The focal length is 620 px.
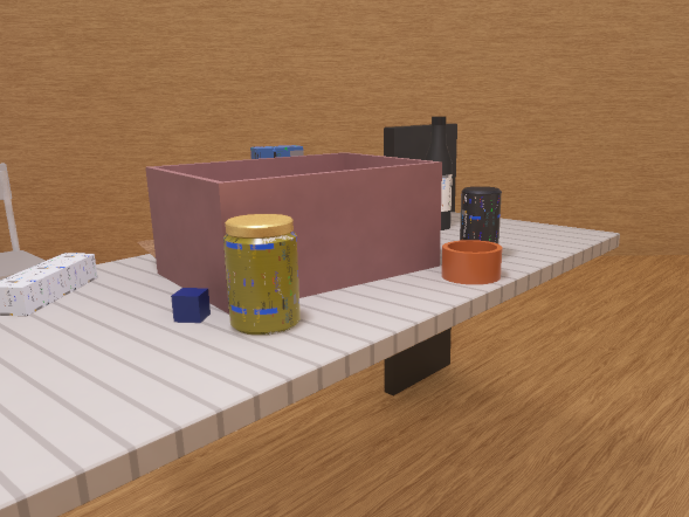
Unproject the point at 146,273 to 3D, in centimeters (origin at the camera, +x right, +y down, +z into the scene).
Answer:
(-32.1, 2.4, 102.7)

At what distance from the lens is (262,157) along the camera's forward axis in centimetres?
111.1

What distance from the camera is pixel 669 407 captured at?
2.24 meters

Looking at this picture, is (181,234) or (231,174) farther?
(231,174)

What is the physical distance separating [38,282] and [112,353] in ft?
0.75

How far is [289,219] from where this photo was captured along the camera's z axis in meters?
0.74

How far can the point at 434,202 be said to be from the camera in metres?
1.00

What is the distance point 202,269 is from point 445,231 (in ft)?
1.99

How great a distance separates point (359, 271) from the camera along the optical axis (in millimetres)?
933

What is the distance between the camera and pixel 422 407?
7.536ft

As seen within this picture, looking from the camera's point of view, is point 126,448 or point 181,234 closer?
point 126,448

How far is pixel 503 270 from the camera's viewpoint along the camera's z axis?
1.00 meters

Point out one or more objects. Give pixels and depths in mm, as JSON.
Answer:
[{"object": "block", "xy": [191, 305], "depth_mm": 784}, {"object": "can", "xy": [480, 214], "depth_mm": 1015}, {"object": "box", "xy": [41, 284], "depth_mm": 859}, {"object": "jar", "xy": [262, 274], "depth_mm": 717}]

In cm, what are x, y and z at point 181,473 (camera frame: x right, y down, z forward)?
(-50.4, 66.6, 192.7)

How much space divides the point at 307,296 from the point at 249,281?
0.577ft

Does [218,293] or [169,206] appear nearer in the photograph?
[218,293]

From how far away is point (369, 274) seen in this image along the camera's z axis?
3.098 feet

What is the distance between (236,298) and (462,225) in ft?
1.50
